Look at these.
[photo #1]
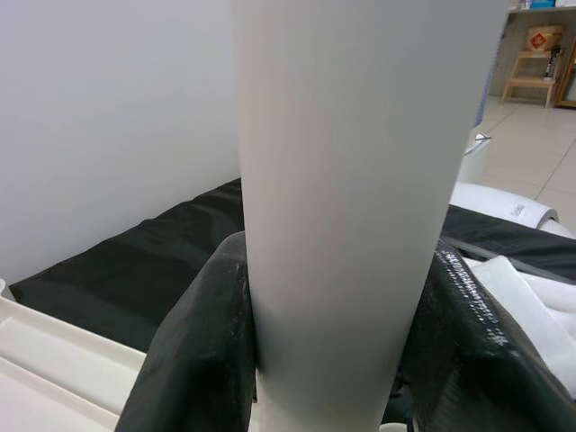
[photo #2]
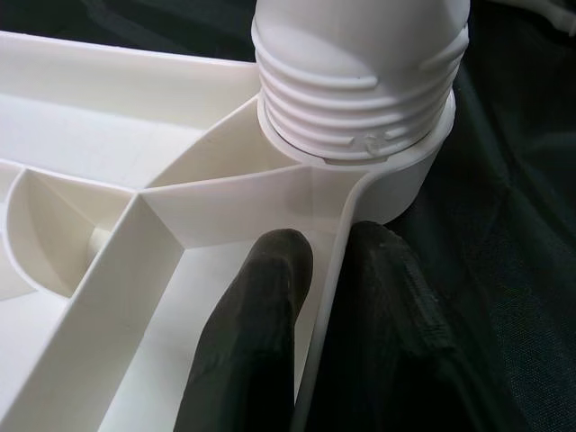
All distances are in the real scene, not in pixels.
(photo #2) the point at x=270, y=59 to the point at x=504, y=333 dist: 9.9 cm
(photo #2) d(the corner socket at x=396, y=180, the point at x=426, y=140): 1.5 cm
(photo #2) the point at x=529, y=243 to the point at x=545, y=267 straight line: 0.9 cm
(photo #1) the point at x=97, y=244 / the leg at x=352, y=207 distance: 57.7 cm
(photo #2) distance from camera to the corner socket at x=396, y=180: 9.5 cm
